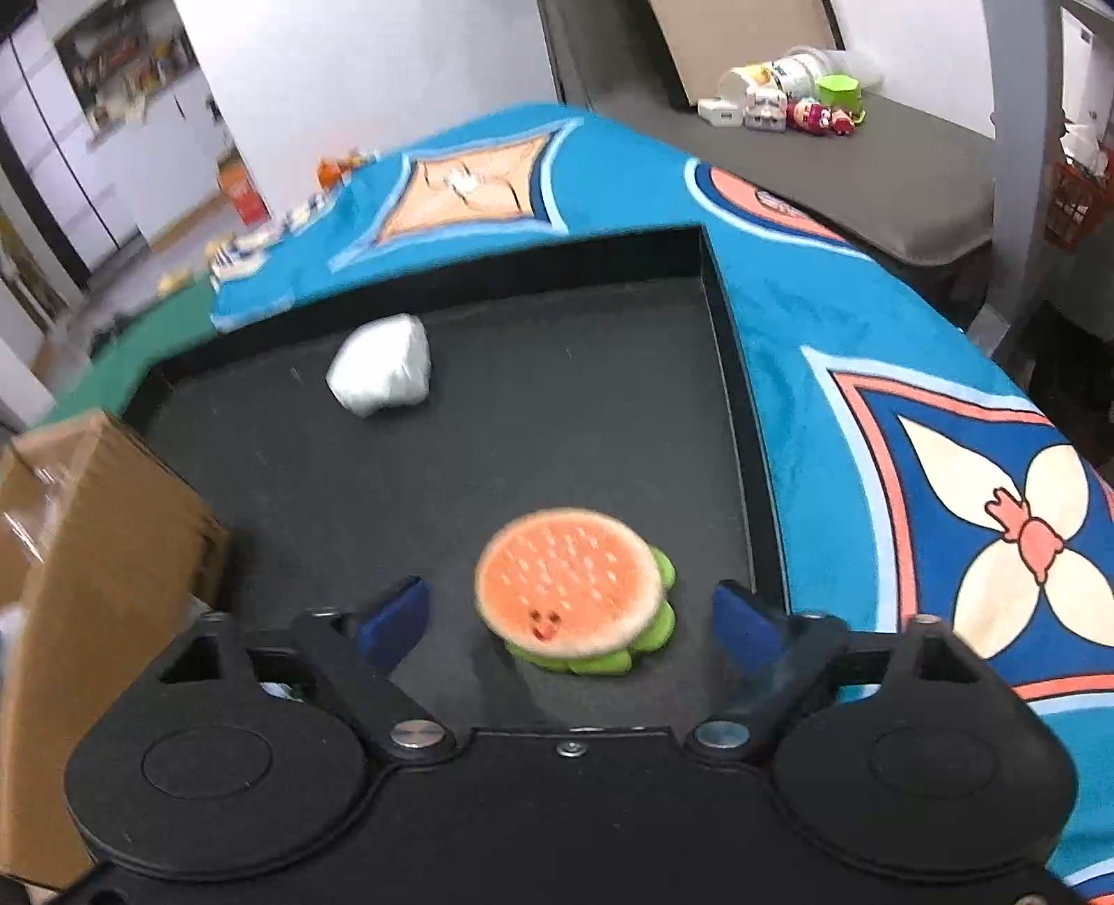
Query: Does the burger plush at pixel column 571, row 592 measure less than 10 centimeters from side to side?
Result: yes
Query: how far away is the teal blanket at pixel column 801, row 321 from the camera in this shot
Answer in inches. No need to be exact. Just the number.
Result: 8
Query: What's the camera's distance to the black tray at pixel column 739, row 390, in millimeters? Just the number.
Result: 176
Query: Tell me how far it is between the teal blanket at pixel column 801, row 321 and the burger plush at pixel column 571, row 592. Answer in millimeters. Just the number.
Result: 162
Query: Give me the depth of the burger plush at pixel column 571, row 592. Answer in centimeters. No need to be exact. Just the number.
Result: 14
